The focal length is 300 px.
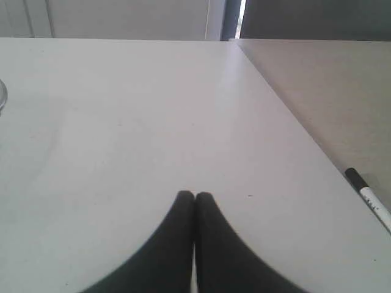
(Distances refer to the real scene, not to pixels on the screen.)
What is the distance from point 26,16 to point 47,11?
64 mm

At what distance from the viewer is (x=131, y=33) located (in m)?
1.031

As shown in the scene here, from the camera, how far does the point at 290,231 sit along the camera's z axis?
287 millimetres

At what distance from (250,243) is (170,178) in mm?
110

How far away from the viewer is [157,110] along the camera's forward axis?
0.450 m

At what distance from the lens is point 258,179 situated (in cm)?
34.2

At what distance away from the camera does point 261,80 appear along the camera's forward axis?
0.552 m

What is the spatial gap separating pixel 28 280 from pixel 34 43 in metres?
0.536

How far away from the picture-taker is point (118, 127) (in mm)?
409

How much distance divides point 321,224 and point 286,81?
343mm

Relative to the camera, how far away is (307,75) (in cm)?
61.1

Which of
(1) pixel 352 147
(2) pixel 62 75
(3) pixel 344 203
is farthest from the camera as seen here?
(2) pixel 62 75

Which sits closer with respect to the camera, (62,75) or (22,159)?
(22,159)

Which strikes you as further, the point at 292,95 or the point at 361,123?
the point at 292,95

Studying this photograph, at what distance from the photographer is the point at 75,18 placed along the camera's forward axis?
0.976m

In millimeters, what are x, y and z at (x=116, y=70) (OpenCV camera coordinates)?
(-143, -118, 554)

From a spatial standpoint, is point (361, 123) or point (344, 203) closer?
point (344, 203)

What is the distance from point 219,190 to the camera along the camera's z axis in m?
0.325

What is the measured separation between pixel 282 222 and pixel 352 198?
0.303 feet

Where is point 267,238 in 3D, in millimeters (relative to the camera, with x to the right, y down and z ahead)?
(68, 96, 281)

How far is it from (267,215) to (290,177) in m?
0.069

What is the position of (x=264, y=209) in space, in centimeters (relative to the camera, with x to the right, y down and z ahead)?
(7.1, 7.7, 30.7)

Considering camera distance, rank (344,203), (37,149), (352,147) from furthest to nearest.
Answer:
(352,147), (37,149), (344,203)
